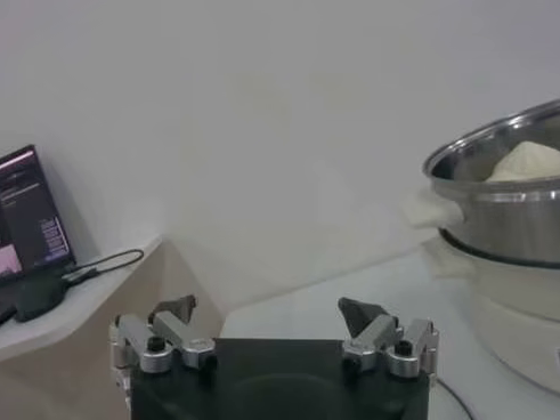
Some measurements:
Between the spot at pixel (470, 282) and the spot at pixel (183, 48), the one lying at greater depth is the spot at pixel (183, 48).
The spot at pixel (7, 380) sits 834 mm from the camera.
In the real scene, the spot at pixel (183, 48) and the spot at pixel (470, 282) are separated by 574 mm, point to point.
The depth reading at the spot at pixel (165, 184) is 711 mm.
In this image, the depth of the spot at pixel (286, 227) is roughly 719 mm.
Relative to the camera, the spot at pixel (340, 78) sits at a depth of 653 mm.
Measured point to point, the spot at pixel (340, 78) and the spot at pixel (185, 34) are 281 mm apart.
